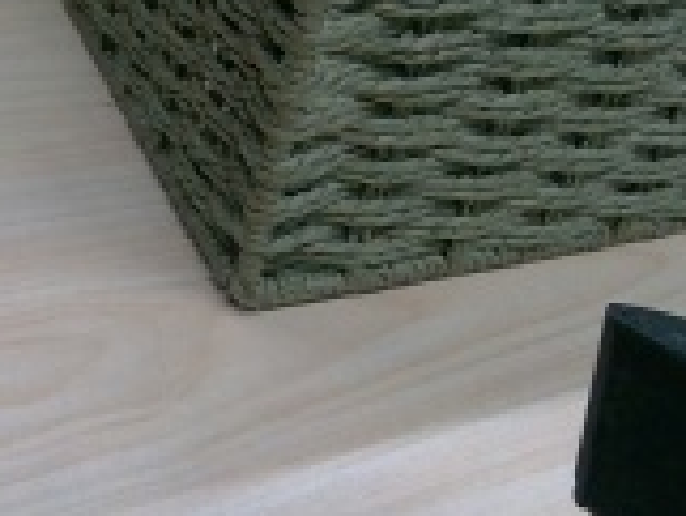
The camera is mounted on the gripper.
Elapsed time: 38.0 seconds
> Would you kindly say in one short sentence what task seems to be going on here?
The gripper seems to be near a woven basket, but the exact task isn't clear from this photo.
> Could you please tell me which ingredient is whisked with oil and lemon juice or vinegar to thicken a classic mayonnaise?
Egg yolk
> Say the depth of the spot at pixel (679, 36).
Roughly 9.6 in from the viewpoint.
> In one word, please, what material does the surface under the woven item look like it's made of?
Wood
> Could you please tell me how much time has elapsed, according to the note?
38.0 seconds
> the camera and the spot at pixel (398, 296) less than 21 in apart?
Yes
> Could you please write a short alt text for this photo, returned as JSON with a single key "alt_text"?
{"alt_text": "Corner of a green woven basket on a pale wooden surface, with a black object at the lower right edge"}
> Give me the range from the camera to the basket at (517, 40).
The basket at (517, 40) sits about 8.7 in away.
